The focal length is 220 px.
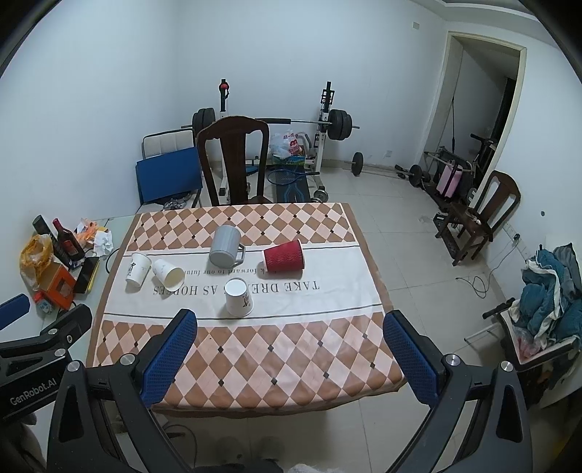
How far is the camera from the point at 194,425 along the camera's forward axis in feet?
2.537

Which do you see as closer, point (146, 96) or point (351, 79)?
point (146, 96)

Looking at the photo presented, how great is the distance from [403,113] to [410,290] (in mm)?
2130

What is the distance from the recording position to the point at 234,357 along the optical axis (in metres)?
0.457

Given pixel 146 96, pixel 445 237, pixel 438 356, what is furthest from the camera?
pixel 445 237

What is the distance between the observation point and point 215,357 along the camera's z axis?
0.451 meters

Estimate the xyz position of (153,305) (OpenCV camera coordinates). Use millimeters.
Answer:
(-374, 160, 519)

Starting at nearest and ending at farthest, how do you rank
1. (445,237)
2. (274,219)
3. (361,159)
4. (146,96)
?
(274,219) → (146,96) → (445,237) → (361,159)

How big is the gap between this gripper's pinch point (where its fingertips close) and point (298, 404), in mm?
404

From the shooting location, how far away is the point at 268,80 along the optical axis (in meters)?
1.775

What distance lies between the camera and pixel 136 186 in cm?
119.1

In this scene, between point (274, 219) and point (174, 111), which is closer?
point (274, 219)

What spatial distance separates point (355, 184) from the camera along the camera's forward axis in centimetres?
238.5

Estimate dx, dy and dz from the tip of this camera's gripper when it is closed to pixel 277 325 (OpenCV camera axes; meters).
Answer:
(-0.030, 0.155, 0.394)

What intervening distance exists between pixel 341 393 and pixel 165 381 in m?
0.464

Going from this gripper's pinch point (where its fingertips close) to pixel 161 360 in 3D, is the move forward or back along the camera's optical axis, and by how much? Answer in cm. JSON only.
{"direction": "back", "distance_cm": 5.4}

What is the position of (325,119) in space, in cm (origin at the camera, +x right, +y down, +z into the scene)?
(34.9, -124.7, 191.6)

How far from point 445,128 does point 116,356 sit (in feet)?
12.082

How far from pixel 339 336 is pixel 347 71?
2453 mm

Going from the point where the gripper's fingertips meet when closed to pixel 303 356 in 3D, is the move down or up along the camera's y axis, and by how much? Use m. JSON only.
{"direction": "down", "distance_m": 0.217}

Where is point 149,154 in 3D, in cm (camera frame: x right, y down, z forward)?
(-97.3, -64.2, 123.3)

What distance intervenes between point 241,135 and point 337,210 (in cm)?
72.4

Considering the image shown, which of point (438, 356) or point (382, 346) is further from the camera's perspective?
point (382, 346)

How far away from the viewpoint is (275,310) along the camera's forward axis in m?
0.548

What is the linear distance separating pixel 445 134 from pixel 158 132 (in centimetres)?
339.5

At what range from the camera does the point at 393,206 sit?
85.01 inches

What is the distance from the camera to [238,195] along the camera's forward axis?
52.15 inches
